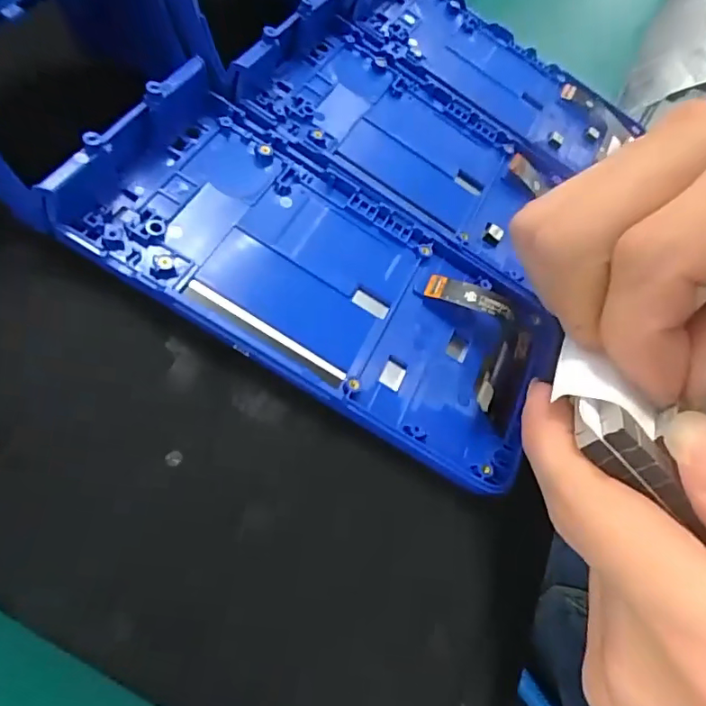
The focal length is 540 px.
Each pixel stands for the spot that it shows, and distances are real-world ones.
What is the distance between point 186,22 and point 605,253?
0.505ft

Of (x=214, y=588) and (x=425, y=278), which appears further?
(x=425, y=278)

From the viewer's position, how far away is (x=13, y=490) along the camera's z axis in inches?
5.24

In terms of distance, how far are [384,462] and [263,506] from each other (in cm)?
4.1

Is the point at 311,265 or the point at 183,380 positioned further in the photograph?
the point at 311,265

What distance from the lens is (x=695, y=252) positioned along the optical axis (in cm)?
11.8

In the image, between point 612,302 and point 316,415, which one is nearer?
point 612,302

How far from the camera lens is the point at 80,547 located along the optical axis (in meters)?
0.133

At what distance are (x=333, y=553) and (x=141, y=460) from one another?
2.35 inches

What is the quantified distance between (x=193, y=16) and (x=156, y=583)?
175 mm

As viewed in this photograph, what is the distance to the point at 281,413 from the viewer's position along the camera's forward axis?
0.546 ft

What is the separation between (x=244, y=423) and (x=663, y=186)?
13.0 centimetres

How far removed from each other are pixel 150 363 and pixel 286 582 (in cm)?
7.4

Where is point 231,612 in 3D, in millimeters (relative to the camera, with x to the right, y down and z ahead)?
(-31, 66, 137)

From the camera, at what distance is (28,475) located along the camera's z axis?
0.136 meters

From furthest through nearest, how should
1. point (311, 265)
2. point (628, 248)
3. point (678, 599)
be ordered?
point (311, 265), point (628, 248), point (678, 599)

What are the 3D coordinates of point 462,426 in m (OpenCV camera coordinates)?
(0.037, 0.025, 0.181)

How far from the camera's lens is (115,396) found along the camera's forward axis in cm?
15.3

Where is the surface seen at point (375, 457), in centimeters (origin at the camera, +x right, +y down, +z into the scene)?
(0.7, 3.3, 17.1)

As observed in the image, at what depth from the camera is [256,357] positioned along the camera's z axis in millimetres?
169

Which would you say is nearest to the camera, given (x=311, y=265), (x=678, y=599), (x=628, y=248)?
(x=678, y=599)

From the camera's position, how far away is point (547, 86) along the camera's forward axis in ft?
0.944

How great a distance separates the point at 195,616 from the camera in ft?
0.441
